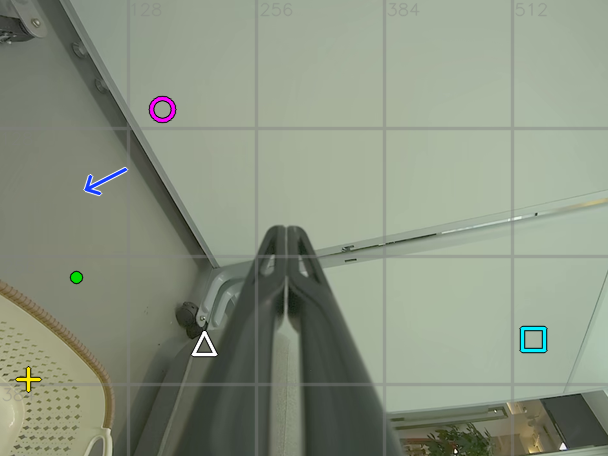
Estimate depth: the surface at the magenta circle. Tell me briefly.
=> About 689 mm from the camera.
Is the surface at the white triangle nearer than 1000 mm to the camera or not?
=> Yes
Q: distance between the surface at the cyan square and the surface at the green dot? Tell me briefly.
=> Just about 1428 mm.
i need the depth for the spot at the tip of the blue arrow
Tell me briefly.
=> 622 mm from the camera.
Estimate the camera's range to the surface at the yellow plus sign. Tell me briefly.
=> 407 mm, roughly.
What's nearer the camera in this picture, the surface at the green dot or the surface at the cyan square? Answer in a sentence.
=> The surface at the green dot is closer to the camera.
